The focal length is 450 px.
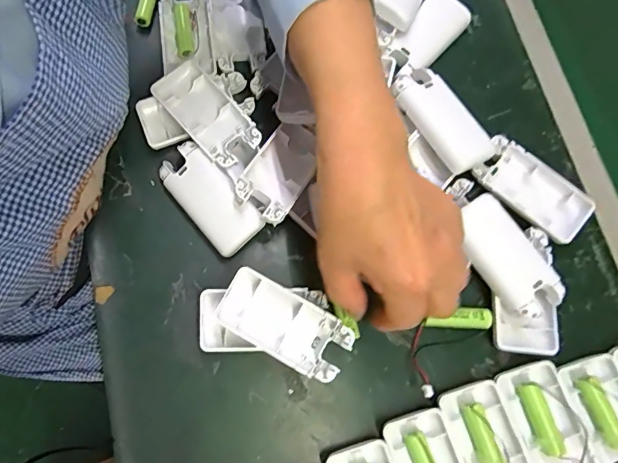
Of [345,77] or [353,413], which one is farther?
[353,413]

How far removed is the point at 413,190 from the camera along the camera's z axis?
28.0 cm

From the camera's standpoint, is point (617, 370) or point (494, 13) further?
point (494, 13)

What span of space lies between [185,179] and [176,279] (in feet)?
0.262

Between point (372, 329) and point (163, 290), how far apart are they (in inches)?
6.52

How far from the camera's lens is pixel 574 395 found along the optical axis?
371 millimetres

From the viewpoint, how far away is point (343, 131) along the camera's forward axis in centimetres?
27.1

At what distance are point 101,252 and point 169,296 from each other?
6.6 centimetres

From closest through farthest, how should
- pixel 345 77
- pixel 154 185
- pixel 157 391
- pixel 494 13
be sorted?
pixel 345 77, pixel 157 391, pixel 154 185, pixel 494 13

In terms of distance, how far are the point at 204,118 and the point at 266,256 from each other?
125 mm

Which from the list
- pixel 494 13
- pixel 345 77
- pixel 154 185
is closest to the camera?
pixel 345 77

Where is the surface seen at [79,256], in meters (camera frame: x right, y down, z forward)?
(-0.195, 0.021, 0.356)

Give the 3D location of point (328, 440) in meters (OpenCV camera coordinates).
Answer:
(0.013, 0.153, 0.339)

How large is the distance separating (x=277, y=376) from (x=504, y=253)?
0.194 meters

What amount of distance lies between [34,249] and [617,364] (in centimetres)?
42.4

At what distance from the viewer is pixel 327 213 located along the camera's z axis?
286 mm

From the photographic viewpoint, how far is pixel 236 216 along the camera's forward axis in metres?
0.339

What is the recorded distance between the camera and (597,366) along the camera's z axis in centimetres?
37.7

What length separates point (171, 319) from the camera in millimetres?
338

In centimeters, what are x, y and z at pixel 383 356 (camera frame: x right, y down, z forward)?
(5.4, 9.5, 36.1)

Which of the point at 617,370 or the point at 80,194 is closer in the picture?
the point at 80,194

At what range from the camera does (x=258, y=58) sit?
0.393 m

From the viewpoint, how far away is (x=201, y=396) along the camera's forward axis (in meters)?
0.327
